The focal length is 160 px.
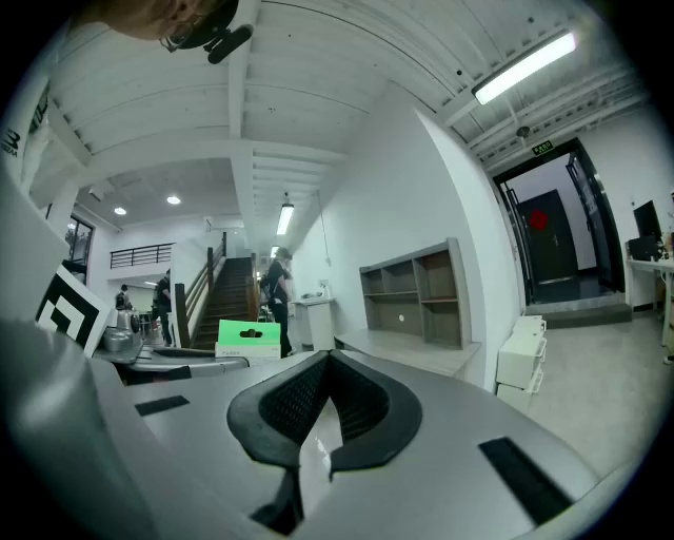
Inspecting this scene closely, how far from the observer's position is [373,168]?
51.89 inches

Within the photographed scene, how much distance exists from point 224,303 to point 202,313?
586mm

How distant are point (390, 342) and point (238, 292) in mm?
3996

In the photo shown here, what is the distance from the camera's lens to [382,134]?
113.3 centimetres

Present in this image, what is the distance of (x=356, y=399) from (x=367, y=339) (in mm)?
1222

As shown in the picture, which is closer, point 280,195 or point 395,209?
point 395,209

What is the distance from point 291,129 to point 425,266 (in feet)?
5.977

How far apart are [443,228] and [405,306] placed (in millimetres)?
630

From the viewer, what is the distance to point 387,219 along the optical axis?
1.259 m

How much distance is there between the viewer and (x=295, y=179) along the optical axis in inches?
86.07

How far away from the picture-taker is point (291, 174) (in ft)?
6.742

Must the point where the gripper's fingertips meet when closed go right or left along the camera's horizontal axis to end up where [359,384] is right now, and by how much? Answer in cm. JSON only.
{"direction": "right", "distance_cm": 2.0}

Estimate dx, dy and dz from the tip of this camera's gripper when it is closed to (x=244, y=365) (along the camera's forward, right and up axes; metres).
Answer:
(0.025, -0.083, -0.040)

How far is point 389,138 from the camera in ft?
3.559

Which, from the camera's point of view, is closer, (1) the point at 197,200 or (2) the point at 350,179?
(2) the point at 350,179

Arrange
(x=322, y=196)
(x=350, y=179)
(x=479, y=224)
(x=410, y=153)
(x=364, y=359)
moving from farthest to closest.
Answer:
(x=322, y=196), (x=350, y=179), (x=410, y=153), (x=479, y=224), (x=364, y=359)

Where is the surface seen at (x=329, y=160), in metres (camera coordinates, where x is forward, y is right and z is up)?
(1.914, -0.087, 1.497)

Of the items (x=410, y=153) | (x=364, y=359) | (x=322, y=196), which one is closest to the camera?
(x=364, y=359)

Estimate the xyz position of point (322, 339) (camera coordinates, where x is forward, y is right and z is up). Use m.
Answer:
(1.851, -0.155, -0.831)

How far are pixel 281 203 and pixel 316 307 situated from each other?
2014 millimetres

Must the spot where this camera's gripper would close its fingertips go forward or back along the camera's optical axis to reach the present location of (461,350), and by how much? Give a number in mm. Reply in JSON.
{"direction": "forward", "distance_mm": 542}

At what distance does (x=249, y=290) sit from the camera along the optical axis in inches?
103.03

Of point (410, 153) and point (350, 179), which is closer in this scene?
point (410, 153)

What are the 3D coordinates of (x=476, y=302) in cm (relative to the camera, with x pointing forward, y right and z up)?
(69.5, 77.0, -17.1)

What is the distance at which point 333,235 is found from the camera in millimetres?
2154

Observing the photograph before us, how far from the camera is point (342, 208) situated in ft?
6.123

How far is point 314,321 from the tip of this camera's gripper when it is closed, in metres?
1.848
